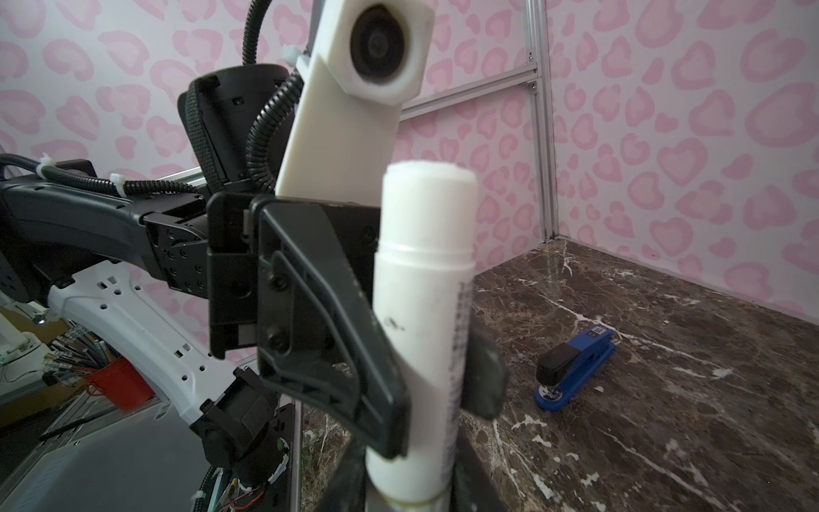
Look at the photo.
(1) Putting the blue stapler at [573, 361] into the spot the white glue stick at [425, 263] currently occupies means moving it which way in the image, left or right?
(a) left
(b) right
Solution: a
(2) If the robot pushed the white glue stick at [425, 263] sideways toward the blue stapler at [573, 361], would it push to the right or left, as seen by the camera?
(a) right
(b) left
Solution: a
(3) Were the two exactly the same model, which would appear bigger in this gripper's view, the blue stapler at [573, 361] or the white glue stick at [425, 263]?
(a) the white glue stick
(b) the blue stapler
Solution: a
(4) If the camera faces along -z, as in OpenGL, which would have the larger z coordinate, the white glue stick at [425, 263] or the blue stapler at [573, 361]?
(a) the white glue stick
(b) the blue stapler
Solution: a
